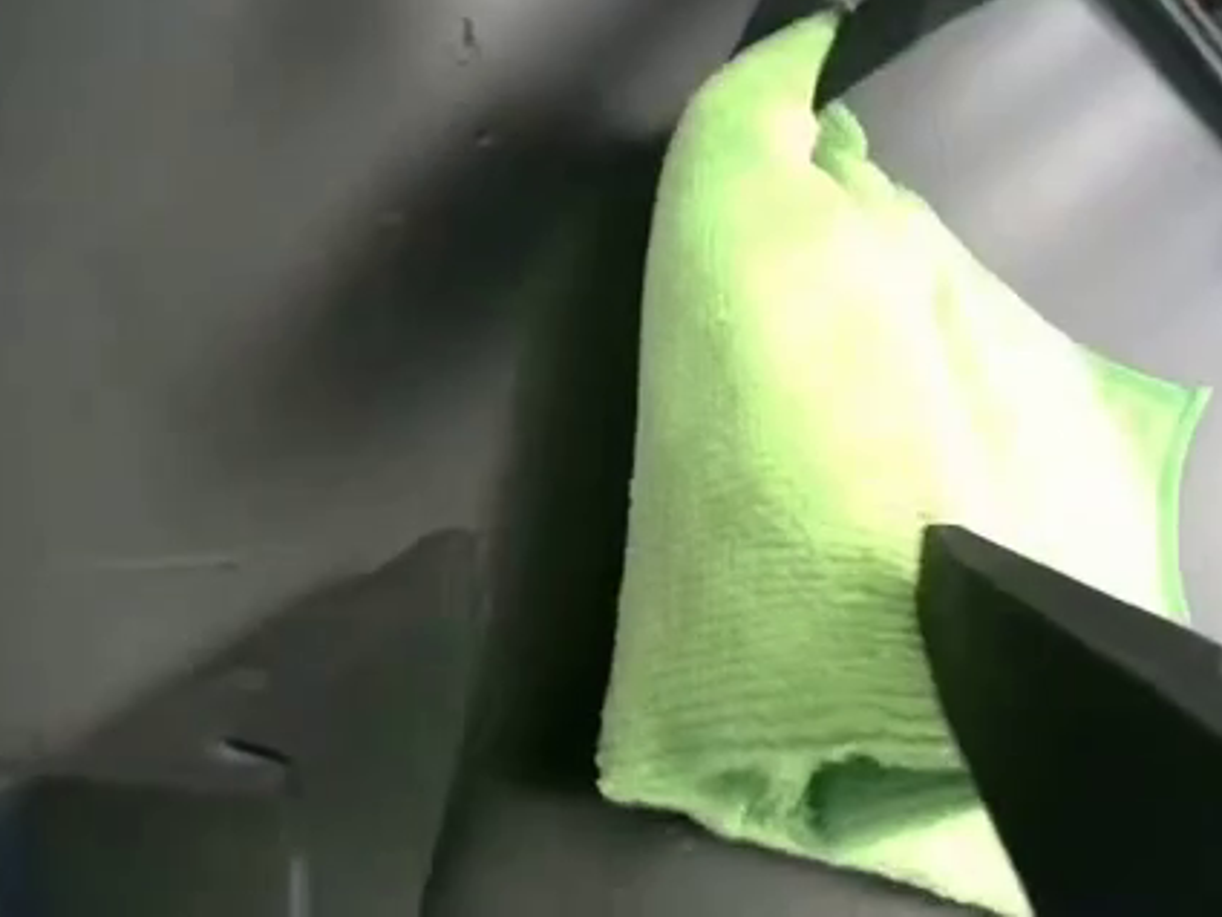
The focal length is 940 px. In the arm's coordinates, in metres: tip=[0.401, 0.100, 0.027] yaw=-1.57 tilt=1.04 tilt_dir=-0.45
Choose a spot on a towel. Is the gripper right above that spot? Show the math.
Towel: at (837, 514)
Spot straight below the gripper: (628, 589)
Gap right in the image ≈ 0.015 m
Gap up in the image ≈ 0.006 m
Image right, in the arm's axes = (cos(yaw), sin(yaw)) = (cos(-1.57), sin(-1.57)) = (0.001, -1.000)
Image up, in the arm's axes = (-sin(yaw), cos(yaw)) = (1.000, 0.001)
Move = gap right · image right + gap up · image up = 0.015 · (0.001, -1.000) + 0.006 · (1.000, 0.001) = (0.006, -0.015) m
Goal = tip + move = (0.401, 0.100) + (0.006, -0.015) = (0.407, 0.085) m
Length of the move = √(0.006² + (-0.015)²) = 0.016 m
Lined up (within 0.02 m)? 0.016 < 0.02, so yes
